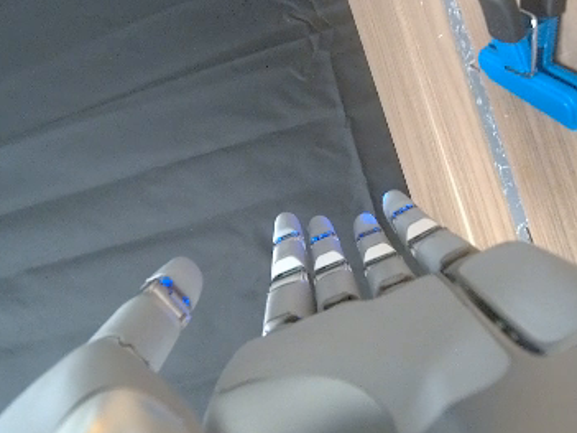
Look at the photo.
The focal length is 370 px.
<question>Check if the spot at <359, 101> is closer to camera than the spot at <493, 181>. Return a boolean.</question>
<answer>false</answer>
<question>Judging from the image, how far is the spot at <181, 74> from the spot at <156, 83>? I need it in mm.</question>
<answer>39</answer>
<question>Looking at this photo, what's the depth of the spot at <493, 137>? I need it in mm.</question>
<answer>235</answer>
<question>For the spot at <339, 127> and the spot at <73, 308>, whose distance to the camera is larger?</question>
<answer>spot at <73, 308></answer>
